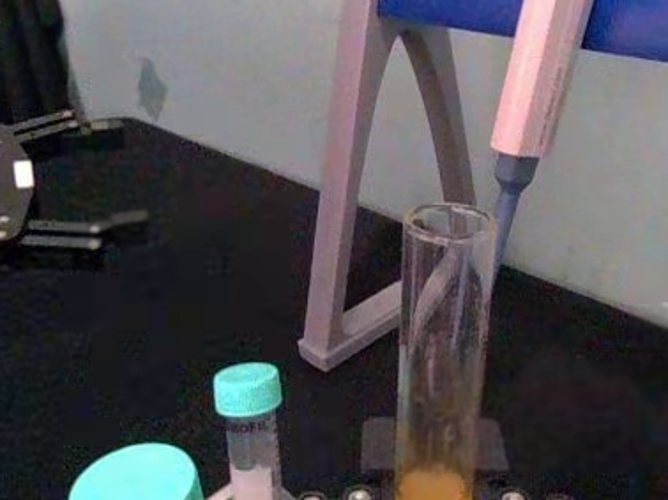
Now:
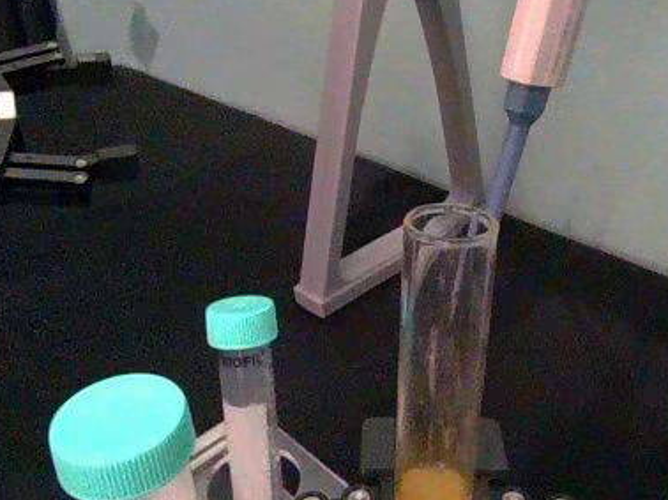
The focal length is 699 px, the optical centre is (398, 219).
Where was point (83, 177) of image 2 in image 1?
[97, 243]
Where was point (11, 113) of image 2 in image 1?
[29, 182]
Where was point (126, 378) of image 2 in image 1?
[140, 449]
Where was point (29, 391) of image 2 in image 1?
[42, 449]
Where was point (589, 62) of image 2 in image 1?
[580, 121]
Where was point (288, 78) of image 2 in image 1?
[292, 133]
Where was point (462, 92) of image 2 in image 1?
[458, 151]
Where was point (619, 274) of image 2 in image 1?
[615, 325]
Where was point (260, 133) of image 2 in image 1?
[265, 186]
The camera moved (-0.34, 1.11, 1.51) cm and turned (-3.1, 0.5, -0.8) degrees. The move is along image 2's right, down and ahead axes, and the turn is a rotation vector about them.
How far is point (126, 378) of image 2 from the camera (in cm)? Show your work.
In image 1: (140, 449)
Lens distortion: small
Without the rotation = (140, 449) rotated by (3.1, -0.5, 0.8) degrees = (134, 405)
Shift in y = 405 - 378 = 27 px
Pixels from centre = 405 - 219 = 186 px
Depth = (focal length * move down - pixels from centre * move ahead) / shift = (699 * 1.11 - 186 * 1.51) / 27 = (775.89 - 280.86) / 27 = 495.03 / 27 = 18.3 cm
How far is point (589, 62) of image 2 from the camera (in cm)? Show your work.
In image 1: (580, 121)
Lens distortion: small
Without the rotation = (580, 121) rotated by (3.1, -0.5, 0.8) degrees = (577, 85)
Shift in y = 85 - 62 = 23 px
Pixels from centre = 85 - 219 = -134 px
Depth = (focal length * move down - pixels from centre * move ahead) / shift = (699 * 1.11 - (-134) * 1.51) / 23 = (775.89 - (-202.34)) / 23 = 978.23 / 23 = 42.5 cm
